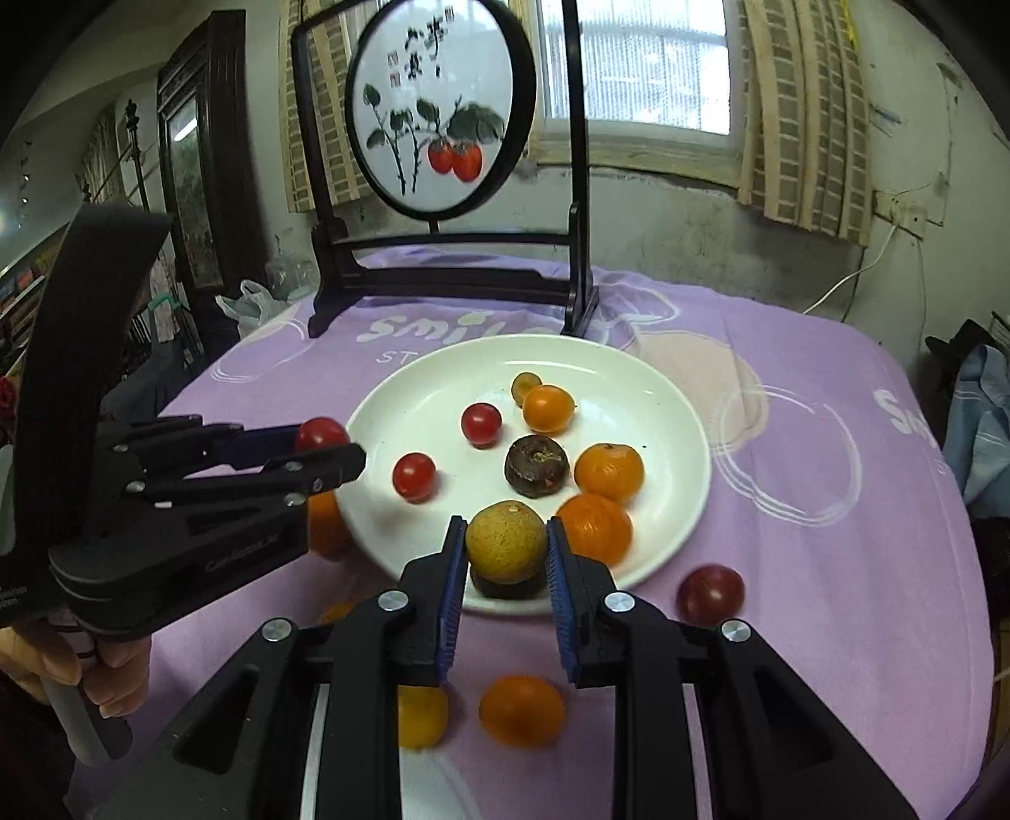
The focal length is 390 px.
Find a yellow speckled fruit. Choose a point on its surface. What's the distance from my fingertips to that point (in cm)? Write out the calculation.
Where the fingertips would meet: pixel (510, 537), depth: about 12.9 cm
Yellow speckled fruit: pixel (506, 536), depth: about 10.3 cm
Ahead = object depth - fingertip depth = 10.3 - 12.9 = -2.6 cm
Right of the fingertips: about -0.1 cm
Down from the fingertips: about -0.8 cm
Total distance = sqrt(ahead^2 + right^2 + down^2) = sqrt((-2.6)^2 + (-0.1)^2 + (-0.8)^2) = 2.7 cm
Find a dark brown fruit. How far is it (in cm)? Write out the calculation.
Pixel: (534, 459)
Edge pixels: (504, 466), (569, 466)
Size in the image = 569 - 504 = 65 px
Physical size: about 4.1 cm
Distance from the camera = focal length * physical size / size in the image = 390 * 4.1 / 65 = 24.6 cm
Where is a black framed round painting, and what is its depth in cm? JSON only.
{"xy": [440, 101], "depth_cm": 28.0}
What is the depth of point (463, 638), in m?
0.190
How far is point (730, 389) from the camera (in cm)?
30.4
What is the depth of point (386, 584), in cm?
21.5
